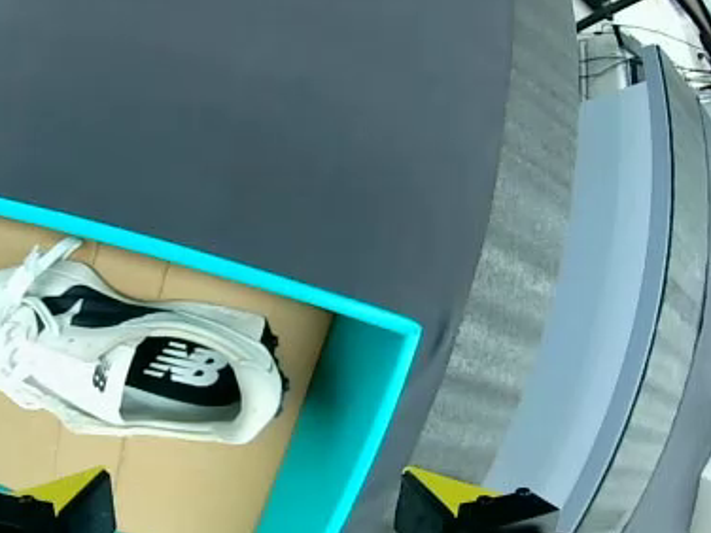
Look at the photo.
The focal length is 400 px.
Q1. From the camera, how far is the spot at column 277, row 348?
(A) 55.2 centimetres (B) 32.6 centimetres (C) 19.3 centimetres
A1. B

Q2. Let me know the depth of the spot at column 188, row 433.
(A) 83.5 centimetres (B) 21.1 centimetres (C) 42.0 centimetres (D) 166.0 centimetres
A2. B

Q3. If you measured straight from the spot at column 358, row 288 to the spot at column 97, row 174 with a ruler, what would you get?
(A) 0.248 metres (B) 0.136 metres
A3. A

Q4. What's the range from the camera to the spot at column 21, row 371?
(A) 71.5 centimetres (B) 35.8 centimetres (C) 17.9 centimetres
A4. C

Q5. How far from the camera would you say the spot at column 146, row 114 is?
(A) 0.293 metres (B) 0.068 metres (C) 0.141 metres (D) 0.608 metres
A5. A

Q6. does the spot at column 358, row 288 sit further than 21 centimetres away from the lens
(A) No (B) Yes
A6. B

